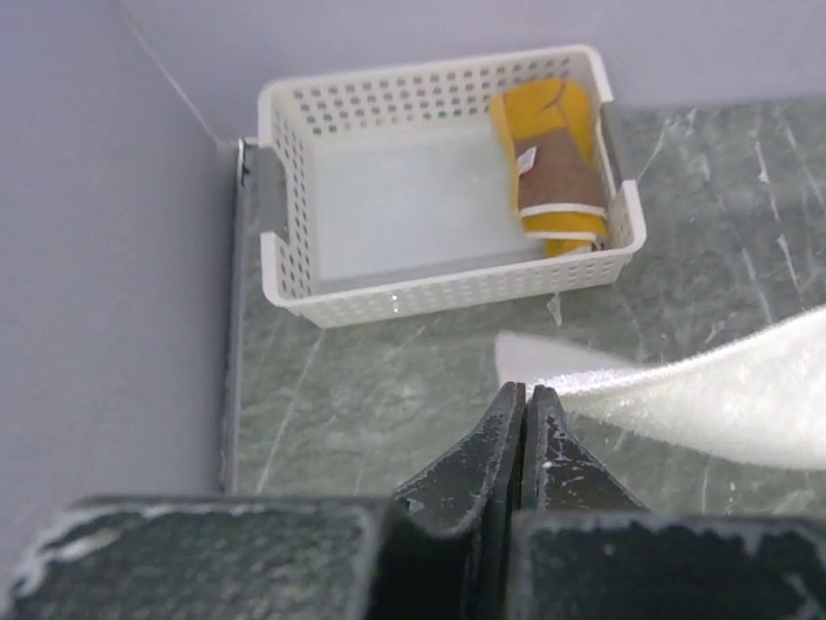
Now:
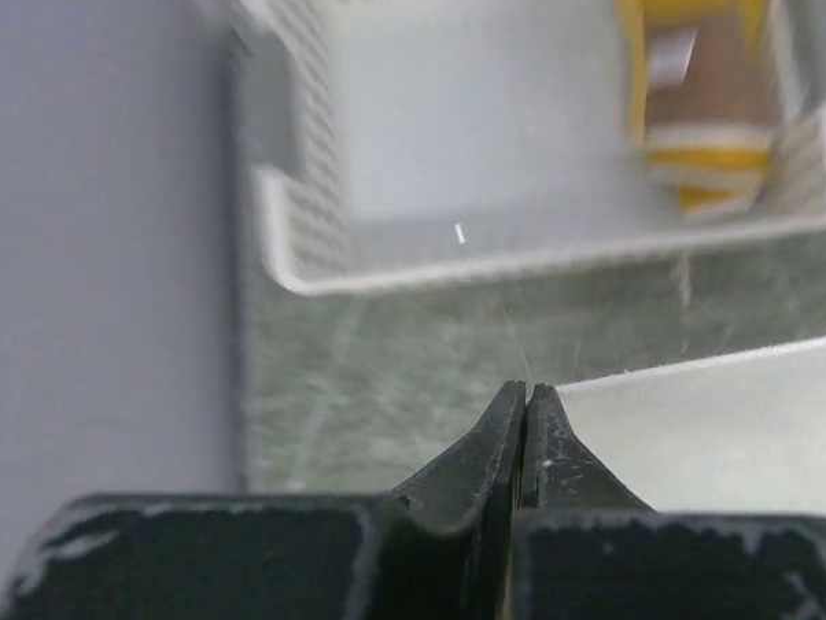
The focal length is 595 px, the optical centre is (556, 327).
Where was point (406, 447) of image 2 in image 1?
[354, 438]
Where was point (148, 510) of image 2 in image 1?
on the gripper
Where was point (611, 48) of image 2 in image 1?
[501, 163]
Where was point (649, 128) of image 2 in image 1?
[521, 205]
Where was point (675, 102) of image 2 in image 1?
[536, 189]
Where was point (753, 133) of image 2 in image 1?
[590, 206]
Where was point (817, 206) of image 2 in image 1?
[627, 244]
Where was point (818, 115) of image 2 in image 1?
[622, 191]
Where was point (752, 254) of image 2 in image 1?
[604, 291]
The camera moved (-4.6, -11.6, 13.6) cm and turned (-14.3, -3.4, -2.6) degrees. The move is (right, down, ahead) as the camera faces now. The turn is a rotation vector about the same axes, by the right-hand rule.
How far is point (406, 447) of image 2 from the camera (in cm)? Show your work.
Same point in image 1: (354, 438)
Lens distortion: small
Corrected for the turn = (354, 438) rotated by (14.3, 3.4, 2.6) degrees = (394, 279)
Parallax in y = 279 - 447 = -168 px
Pixels from centre = 279 - 327 = -48 px
Depth = (focal length · move down - pixels from centre · move ahead) / parallax = (595 · (-11.6) - (-48) · 13.6) / (-168) = (-6902 - (-652.8)) / (-168) = -6249.2 / (-168) = 37.2 cm
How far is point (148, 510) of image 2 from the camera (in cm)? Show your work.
Same point in image 1: it moves with the camera, so can't triangulate
Depth ≈ 3.4 cm
